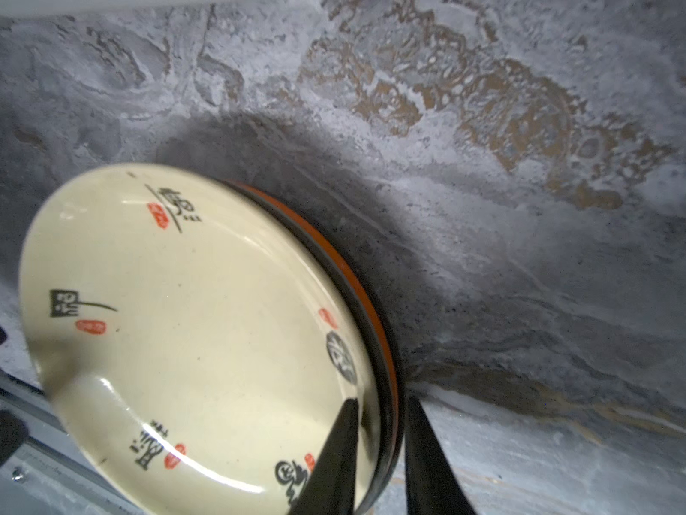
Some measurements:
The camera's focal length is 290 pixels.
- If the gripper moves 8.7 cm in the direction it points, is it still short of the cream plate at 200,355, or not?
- No.
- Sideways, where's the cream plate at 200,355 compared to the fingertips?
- 8.1 cm to the left.
